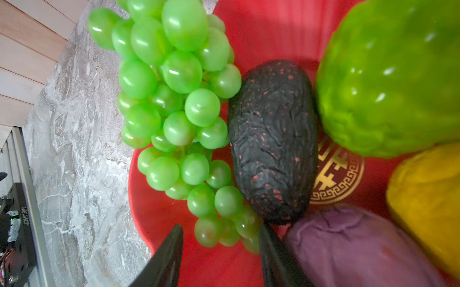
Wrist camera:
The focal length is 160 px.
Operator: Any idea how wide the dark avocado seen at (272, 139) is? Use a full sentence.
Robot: Width-wise, the dark avocado seen at (272, 139) comes in at 44 millimeters.
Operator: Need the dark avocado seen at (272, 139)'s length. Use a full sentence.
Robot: Measured end to end, the dark avocado seen at (272, 139) is approximately 86 millimeters.
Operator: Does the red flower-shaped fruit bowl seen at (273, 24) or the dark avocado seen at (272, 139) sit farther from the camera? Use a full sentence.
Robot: Between the red flower-shaped fruit bowl seen at (273, 24) and the dark avocado seen at (272, 139), the more distant from the lens is the red flower-shaped fruit bowl.
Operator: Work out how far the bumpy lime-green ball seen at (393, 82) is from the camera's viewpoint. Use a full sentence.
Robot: From the lens, the bumpy lime-green ball seen at (393, 82) is about 58 millimeters away.
